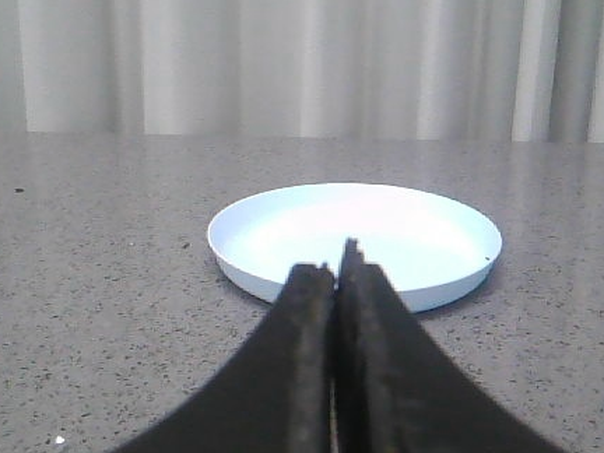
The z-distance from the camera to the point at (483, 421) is 7.4 centimeters.
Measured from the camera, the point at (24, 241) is 47.1 centimeters away.
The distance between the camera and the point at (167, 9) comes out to 71.1 centimeters.
